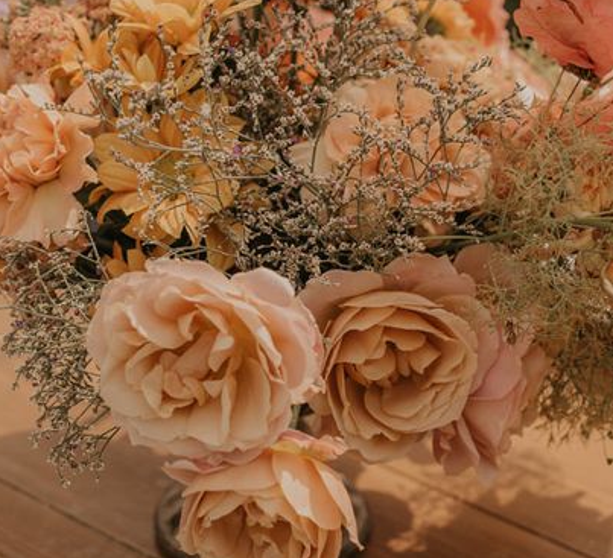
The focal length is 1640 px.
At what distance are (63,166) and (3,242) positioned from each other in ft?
0.15

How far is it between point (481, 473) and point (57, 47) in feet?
0.97

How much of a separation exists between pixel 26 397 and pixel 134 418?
1.31 ft

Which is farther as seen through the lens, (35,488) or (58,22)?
(35,488)

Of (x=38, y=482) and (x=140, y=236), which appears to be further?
(x=38, y=482)

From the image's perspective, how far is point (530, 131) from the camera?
79 centimetres

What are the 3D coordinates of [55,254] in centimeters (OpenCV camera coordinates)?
(-12, -1, 76)

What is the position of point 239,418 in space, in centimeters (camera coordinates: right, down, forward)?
(-3, 6, 70)

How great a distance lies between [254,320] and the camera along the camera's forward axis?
677 mm

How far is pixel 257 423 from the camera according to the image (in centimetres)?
70

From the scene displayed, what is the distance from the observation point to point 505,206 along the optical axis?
0.78m

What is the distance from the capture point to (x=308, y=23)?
803 mm

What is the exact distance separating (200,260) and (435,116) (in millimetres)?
127

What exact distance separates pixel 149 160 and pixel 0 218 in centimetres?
8

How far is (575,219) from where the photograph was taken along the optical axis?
742mm

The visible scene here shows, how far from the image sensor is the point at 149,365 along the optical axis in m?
0.70

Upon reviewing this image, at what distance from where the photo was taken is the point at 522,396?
79 centimetres

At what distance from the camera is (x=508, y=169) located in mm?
759

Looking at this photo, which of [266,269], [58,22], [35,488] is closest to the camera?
[266,269]

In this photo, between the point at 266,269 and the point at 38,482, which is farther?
the point at 38,482

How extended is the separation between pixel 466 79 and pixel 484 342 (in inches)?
4.8

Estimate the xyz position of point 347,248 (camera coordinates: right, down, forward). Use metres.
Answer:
(0.02, -0.01, 0.76)

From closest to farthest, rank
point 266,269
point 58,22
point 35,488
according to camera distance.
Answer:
point 266,269
point 58,22
point 35,488
